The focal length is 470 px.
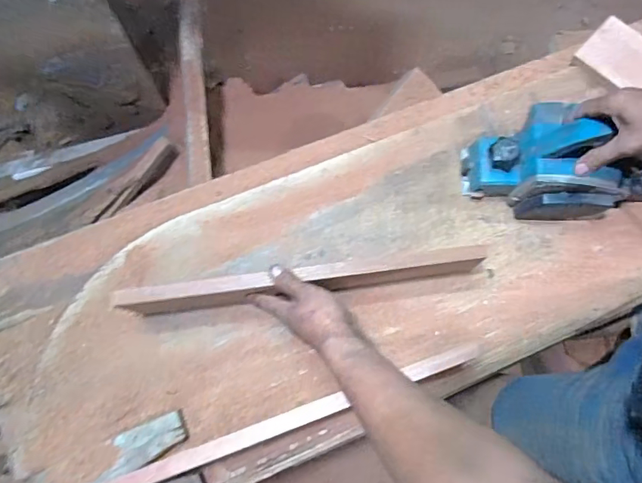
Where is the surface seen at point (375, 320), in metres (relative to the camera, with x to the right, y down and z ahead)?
(0.077, 0.109, 0.652)

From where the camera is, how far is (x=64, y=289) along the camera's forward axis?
28.02 inches

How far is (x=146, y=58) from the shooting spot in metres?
1.086

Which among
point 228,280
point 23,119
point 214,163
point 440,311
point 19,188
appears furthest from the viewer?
point 23,119

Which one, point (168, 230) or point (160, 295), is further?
point (168, 230)

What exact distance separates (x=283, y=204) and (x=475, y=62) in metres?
1.222

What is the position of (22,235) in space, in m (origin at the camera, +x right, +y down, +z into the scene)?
(-0.698, -0.014, 1.162)

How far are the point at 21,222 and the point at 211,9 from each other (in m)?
0.925

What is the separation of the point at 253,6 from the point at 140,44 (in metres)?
0.735

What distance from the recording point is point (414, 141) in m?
0.731

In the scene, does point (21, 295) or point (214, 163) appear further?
point (214, 163)

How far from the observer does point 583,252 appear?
2.159ft

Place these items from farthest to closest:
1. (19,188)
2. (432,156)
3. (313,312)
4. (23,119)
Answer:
1. (23,119)
2. (19,188)
3. (432,156)
4. (313,312)

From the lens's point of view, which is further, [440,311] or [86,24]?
[86,24]

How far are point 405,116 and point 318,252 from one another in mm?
265

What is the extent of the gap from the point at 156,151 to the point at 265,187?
0.369 metres

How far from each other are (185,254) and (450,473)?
0.488 meters

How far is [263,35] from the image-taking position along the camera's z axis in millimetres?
1693

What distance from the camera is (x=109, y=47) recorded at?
1.696 metres

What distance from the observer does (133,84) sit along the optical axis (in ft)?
5.485

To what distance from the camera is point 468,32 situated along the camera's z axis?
1809 mm

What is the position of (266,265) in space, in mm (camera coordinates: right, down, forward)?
(-77, 35, 682)

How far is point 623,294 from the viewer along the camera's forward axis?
640mm
